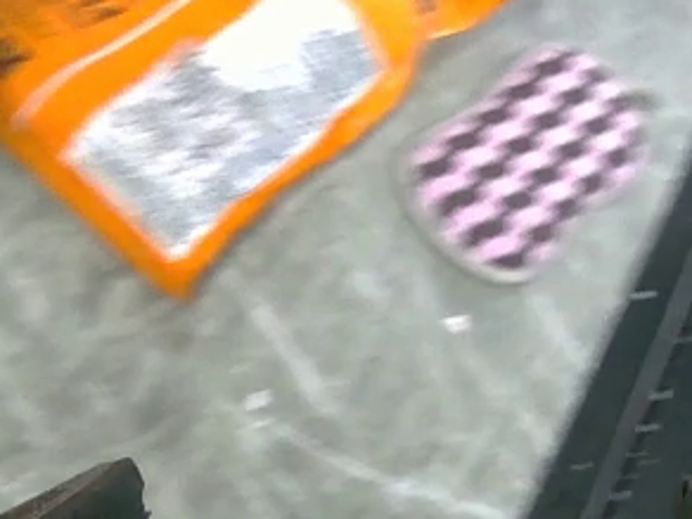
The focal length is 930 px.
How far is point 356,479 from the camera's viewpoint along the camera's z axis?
0.406m

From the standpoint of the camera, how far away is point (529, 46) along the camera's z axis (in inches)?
20.95

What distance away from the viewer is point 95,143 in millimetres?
392

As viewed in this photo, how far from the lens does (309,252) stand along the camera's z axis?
0.442 meters

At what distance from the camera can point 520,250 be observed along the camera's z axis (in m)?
0.457

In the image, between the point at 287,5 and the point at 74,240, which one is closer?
the point at 74,240

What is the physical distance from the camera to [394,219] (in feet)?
1.518

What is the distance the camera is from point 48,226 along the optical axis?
16.17 inches

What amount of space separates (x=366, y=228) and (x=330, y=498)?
0.132 m

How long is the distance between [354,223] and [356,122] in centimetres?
4.8

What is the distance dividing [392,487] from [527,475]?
0.070m

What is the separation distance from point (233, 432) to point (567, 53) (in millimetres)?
275

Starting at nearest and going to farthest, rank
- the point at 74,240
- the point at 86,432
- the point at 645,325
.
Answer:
the point at 86,432, the point at 74,240, the point at 645,325

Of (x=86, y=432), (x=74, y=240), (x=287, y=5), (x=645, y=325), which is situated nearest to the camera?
(x=86, y=432)

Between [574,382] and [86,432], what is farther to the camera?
[574,382]

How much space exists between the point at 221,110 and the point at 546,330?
0.620 ft

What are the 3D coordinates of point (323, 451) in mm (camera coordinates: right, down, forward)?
(-10, 85, 407)

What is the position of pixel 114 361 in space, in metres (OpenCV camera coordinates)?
(-0.095, 0.043, 0.396)

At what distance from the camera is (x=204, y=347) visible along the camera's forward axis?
409 mm

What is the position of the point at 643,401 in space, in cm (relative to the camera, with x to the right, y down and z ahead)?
(15.6, 7.4, 46.9)

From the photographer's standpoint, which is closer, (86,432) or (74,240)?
(86,432)

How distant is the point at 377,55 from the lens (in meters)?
0.452
